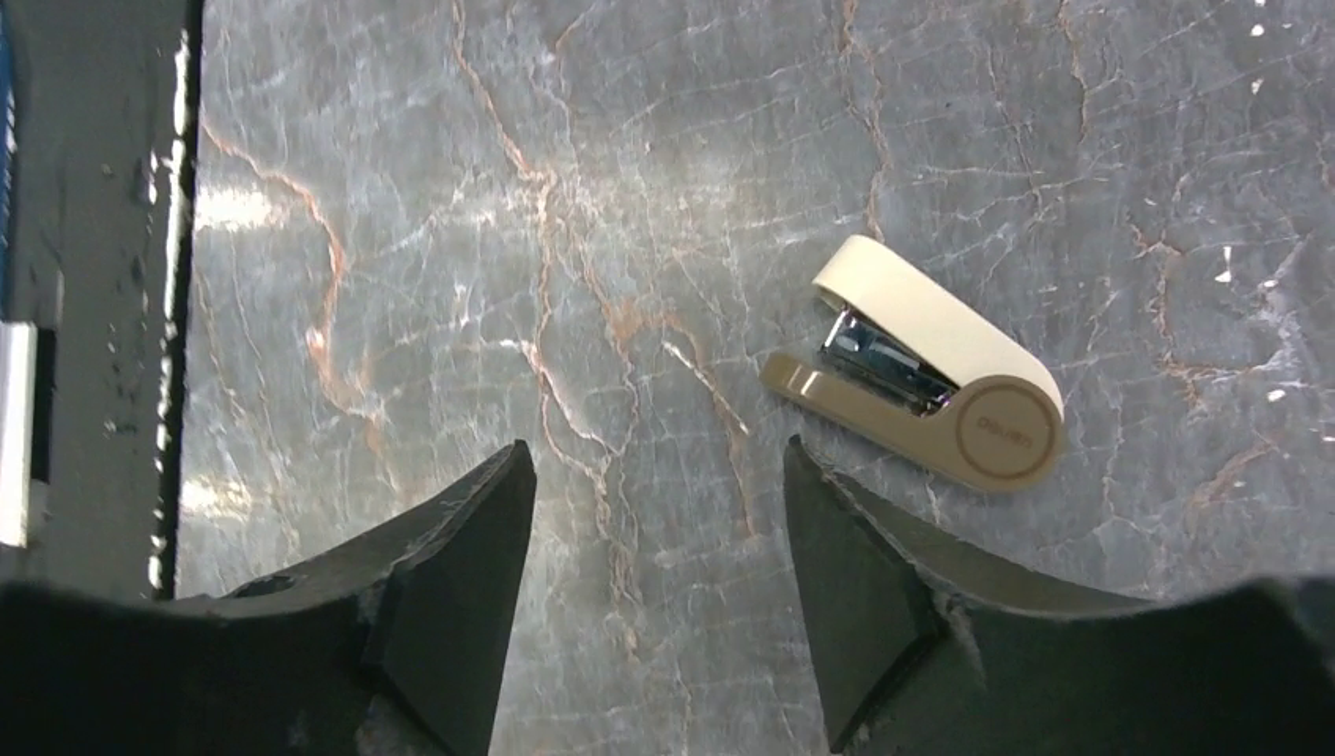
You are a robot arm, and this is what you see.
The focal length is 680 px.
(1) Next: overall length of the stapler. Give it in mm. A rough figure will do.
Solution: 56
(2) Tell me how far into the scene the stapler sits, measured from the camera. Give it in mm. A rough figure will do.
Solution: 157
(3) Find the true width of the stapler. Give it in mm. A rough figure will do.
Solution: 36
